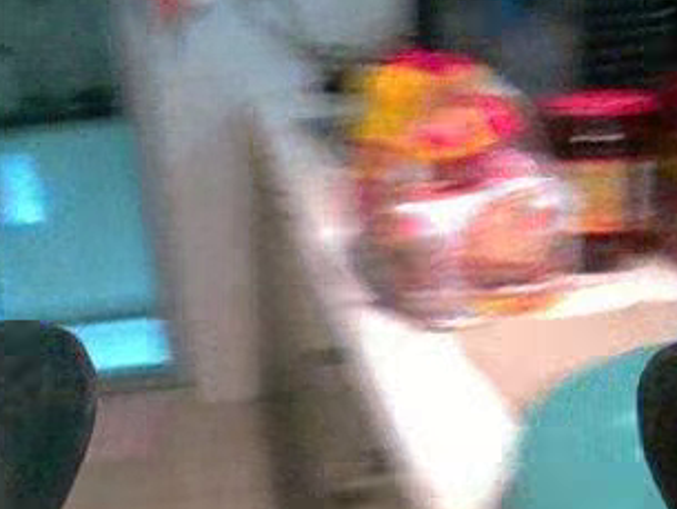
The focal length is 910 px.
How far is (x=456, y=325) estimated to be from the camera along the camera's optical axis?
0.477 metres

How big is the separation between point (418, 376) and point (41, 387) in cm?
35.6

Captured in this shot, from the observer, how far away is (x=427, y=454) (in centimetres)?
35.8

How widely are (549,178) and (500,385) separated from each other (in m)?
0.136

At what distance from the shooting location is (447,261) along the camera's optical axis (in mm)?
467

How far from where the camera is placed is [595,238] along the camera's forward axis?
0.542 meters

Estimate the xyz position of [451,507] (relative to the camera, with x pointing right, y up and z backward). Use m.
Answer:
(0.040, -0.089, -0.318)

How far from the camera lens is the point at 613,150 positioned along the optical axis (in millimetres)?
532

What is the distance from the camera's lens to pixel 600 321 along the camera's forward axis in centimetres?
47.1

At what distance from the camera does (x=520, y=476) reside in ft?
0.876

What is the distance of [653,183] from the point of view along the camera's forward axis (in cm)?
54.4

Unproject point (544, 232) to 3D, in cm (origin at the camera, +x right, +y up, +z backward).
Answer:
(10.8, 1.1, -48.1)

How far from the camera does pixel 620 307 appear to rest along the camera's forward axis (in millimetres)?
486

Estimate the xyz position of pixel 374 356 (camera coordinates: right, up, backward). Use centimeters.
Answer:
(1.8, -5.2, -45.9)

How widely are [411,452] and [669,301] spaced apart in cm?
20.2
